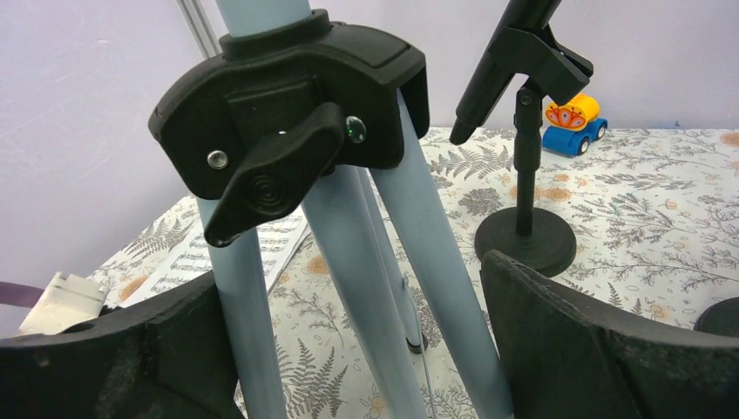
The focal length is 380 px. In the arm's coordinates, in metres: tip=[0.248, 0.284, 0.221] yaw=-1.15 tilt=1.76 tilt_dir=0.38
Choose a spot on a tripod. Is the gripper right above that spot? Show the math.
Tripod: at (294, 113)
Going straight down, the gripper lands: below the picture
Gap right in the picture ≈ -0.001 m
Gap up in the picture ≈ -0.022 m (measured in the arm's xy plane; from this camera angle, the point appears above the landing spot)
Picture right, in the arm's axes = (cos(yaw), sin(yaw)) = (cos(-1.15), sin(-1.15)) = (0.408, -0.913)
Picture up, in the arm's axes = (-sin(yaw), cos(yaw)) = (0.913, 0.408)
Move = gap right × picture right + gap up × picture up = -0.001 × (0.408, -0.913) + (-0.022) × (0.913, 0.408) = (-0.020, -0.008) m
New position = tip + move = (0.248, 0.284) + (-0.020, -0.008) = (0.228, 0.276) m
Length of the move = √((-0.020)² + (-0.008)²) = 0.022 m
Lined up (within 0.02 m)? 0.022 ≥ 0.02, so no
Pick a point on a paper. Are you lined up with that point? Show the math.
Paper: at (283, 233)
Going straight down, the gripper lands: below the picture
Gap right in the picture ≈ -0.184 m
Gap up in the picture ≈ 0.307 m
Picture right, in the arm's axes = (cos(yaw), sin(yaw)) = (cos(-1.15), sin(-1.15)) = (0.408, -0.913)
Picture up, in the arm's axes = (-sin(yaw), cos(yaw)) = (0.913, 0.408)
Move = gap right × picture right + gap up × picture up = -0.184 × (0.408, -0.913) + 0.307 × (0.913, 0.408) = (0.205, 0.293) m
New position = tip + move = (0.248, 0.284) + (0.205, 0.293) = (0.453, 0.577) m
Length of the move = √(0.205² + 0.293²) = 0.358 m
Lined up (within 0.02 m)? 0.358 ≥ 0.02, so no
